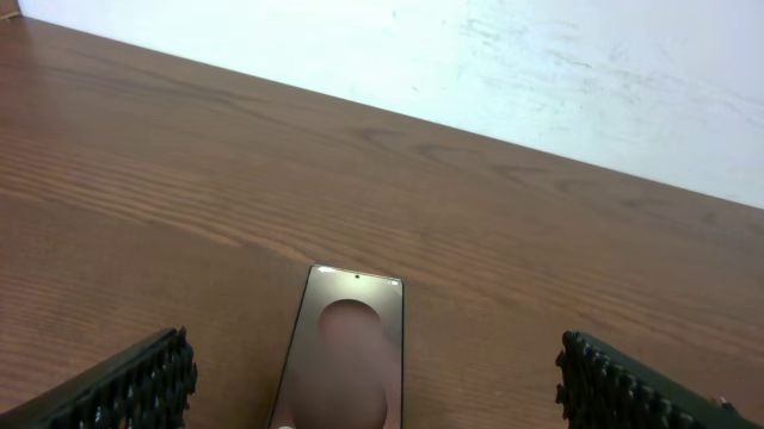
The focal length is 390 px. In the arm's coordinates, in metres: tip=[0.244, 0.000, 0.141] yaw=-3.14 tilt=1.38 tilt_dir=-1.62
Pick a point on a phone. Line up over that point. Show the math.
Phone: pixel (340, 385)
Where the gripper would land: below the image
Error right in the image ≈ 0.010 m
Error up in the image ≈ 0.076 m
Image right, in the arm's axes = (cos(yaw), sin(yaw)) = (cos(-3.14), sin(-3.14)) = (-1.000, -0.002)
Image up, in the arm's axes = (-sin(yaw), cos(yaw)) = (0.002, -1.000)
Move = error right × image right + error up × image up = 0.010 × (-1.000, -0.002) + 0.076 × (0.002, -1.000) = (-0.010, -0.076) m
New position = tip + move = (0.244, 0.000) + (-0.010, -0.076) = (0.234, -0.076) m
Length of the move = √((-0.010)² + (-0.076)²) = 0.077 m
Lined up before the move (within 0.02 m)? 0.077 ≥ 0.02, so no
